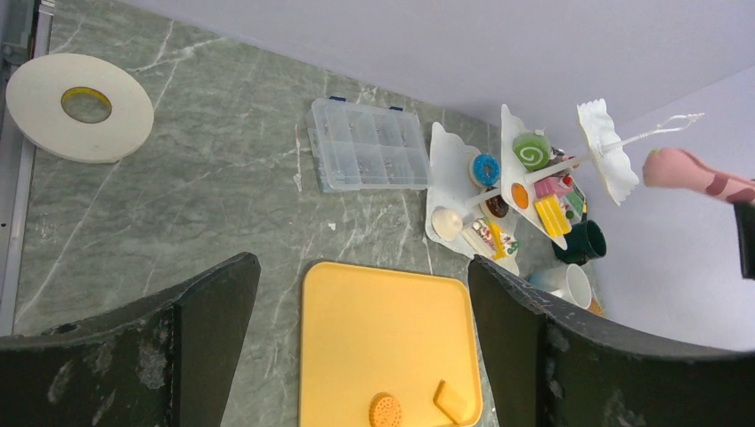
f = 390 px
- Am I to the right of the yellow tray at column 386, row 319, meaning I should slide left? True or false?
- False.
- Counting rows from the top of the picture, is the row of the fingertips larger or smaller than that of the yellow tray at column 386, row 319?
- Smaller.
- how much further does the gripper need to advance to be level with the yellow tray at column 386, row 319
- About 15 centimetres.
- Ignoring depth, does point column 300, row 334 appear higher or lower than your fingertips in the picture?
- Lower.
